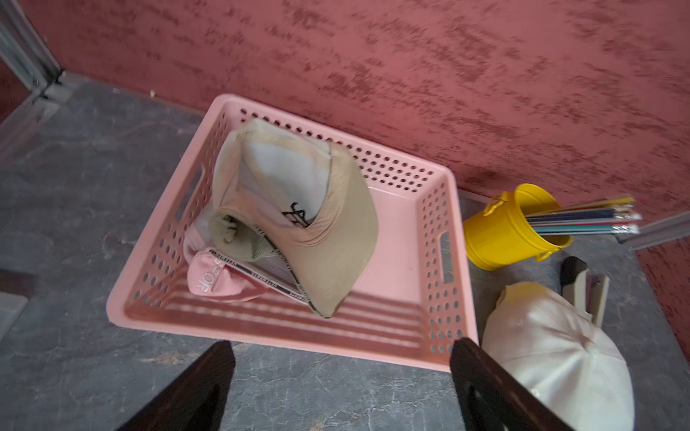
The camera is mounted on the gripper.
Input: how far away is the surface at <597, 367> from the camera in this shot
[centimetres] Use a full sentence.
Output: The z-distance from the camera to the surface at <597, 367> is 25.0 cm.
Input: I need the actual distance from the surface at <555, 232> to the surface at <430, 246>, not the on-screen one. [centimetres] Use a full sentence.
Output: The real-world distance between the surface at <555, 232> and the surface at <430, 246> is approximately 16.8 cm.
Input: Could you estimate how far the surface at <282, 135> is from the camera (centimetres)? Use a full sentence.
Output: The depth of the surface at <282, 135> is 29.5 cm.
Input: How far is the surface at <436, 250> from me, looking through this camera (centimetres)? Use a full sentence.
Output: The depth of the surface at <436, 250> is 34.4 cm.
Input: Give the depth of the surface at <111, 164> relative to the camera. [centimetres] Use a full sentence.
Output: From the lens, the surface at <111, 164> is about 30.7 cm away.
